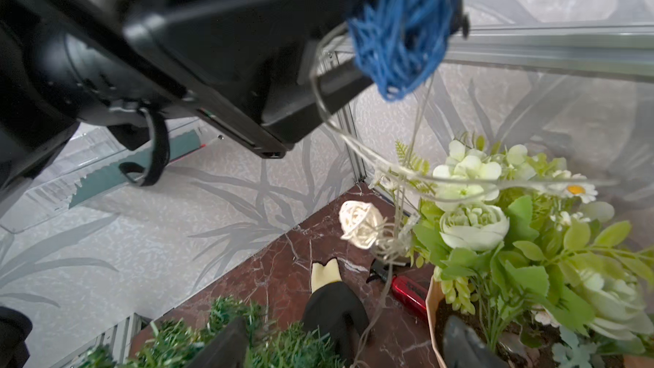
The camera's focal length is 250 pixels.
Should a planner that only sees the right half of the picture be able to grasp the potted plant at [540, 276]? yes
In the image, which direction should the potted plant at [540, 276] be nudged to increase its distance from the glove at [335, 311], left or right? right
